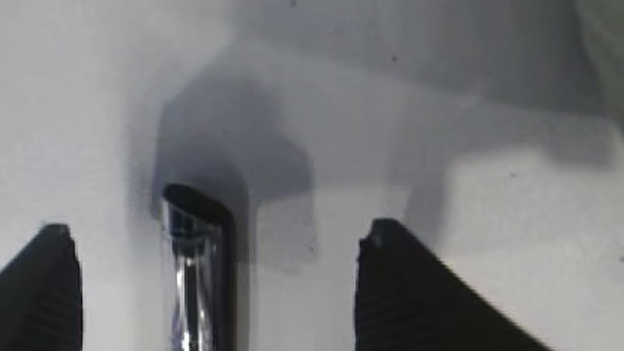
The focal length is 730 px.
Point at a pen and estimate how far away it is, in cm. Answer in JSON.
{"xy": [195, 221], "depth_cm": 13.0}
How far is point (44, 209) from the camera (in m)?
0.143
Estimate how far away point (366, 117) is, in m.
0.129
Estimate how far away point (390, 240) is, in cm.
10.7
